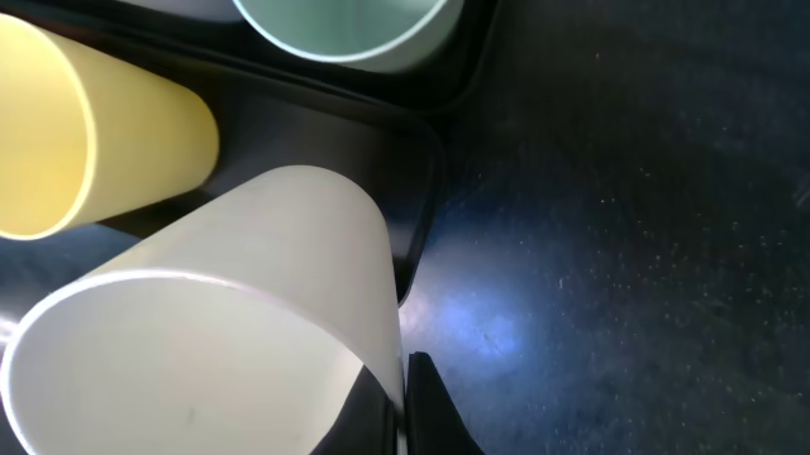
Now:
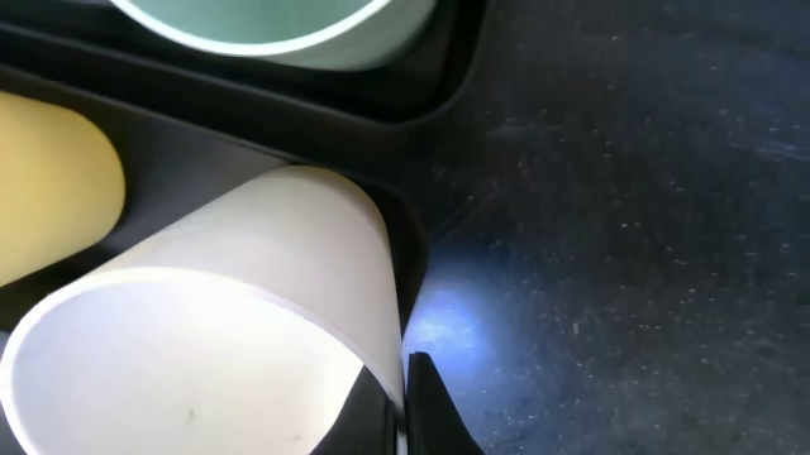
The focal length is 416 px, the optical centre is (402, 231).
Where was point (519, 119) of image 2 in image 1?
[521, 115]
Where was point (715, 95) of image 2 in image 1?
[677, 100]
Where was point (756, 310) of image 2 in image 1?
[710, 276]
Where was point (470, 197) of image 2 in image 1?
[480, 174]
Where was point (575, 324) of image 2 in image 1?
[560, 280]
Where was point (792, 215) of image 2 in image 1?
[740, 199]
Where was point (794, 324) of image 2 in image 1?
[741, 289]
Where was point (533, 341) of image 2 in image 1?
[526, 292]
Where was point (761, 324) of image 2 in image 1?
[714, 288]
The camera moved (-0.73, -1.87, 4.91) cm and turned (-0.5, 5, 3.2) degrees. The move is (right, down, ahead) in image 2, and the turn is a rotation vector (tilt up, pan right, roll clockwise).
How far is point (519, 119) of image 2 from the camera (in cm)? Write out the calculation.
Same point in image 1: (521, 115)
Lens distortion: small
Corrected for the turn = (521, 115) rotated by (0.5, -5, -3.2) degrees = (476, 108)
Shift in x = 476 - 519 = -43 px
Pixels from centre = 476 - 402 = 74 px
Depth = (focal length * move right - pixels from centre * move ahead) / shift = (416 * (-0.73) - 74 * 4.91) / (-43) = (-303.68 - 363.34) / (-43) = -667.02 / (-43) = 15.5 cm
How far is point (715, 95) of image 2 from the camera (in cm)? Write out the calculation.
Same point in image 1: (677, 100)
Lens distortion: small
Corrected for the turn = (677, 100) rotated by (0.5, -5, -3.2) degrees = (621, 89)
Shift in x = 621 - 715 = -94 px
Pixels from centre = 621 - 402 = 219 px
Depth = (focal length * move right - pixels from centre * move ahead) / shift = (416 * (-0.73) - 219 * 4.91) / (-94) = (-303.68 - 1075.29) / (-94) = -1378.97 / (-94) = 14.7 cm
